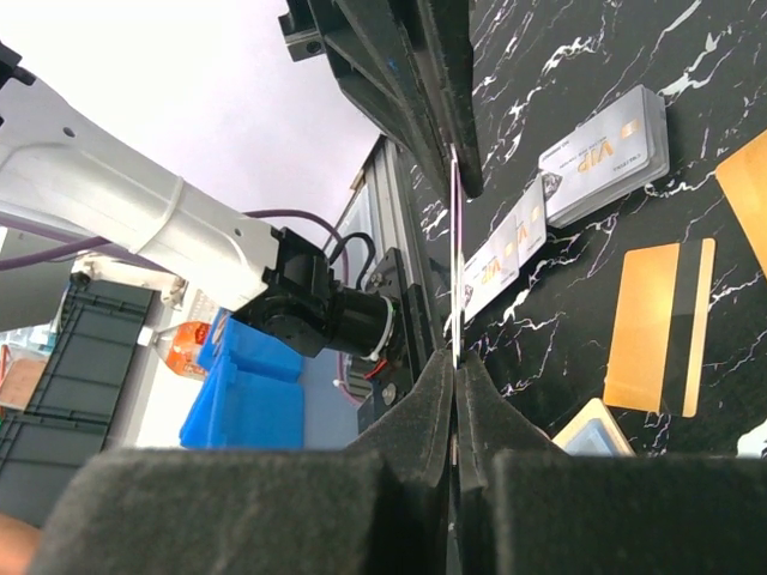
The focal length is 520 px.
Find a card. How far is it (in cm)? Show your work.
Position in the image: (660, 322)
Edge pixels: (648, 411), (670, 245)
Apparent span = sqrt((670 - 648)^2 + (411 - 245)^2) = 167 px
Physical span ≈ 8.5 cm
Depth = focal length * physical span / apparent span = 520 * 8.5 / 167 = 26.5 cm
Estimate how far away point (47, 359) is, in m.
2.151
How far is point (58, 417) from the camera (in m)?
2.002
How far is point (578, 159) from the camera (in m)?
0.322
